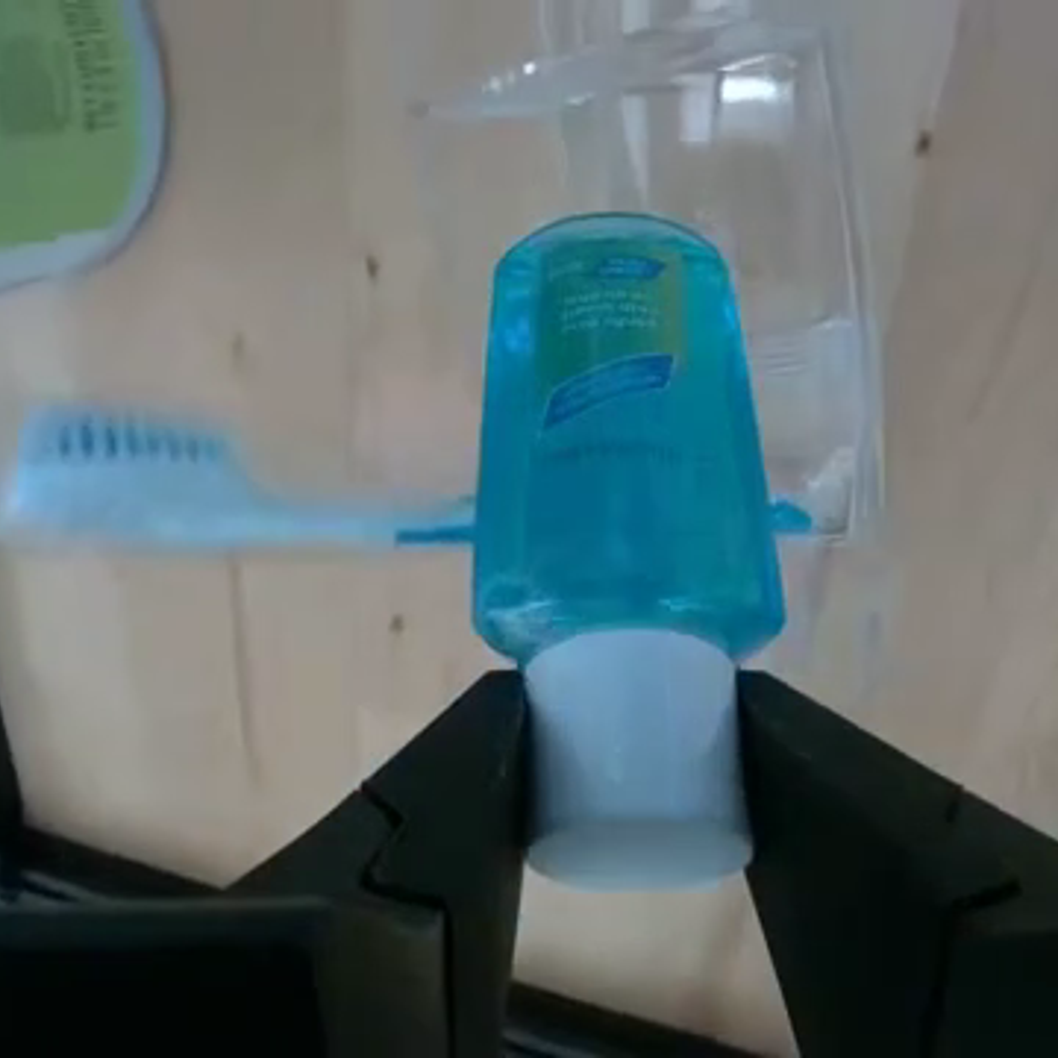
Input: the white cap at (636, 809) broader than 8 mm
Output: Yes.
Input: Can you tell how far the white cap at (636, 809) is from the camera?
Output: 8.7 cm.
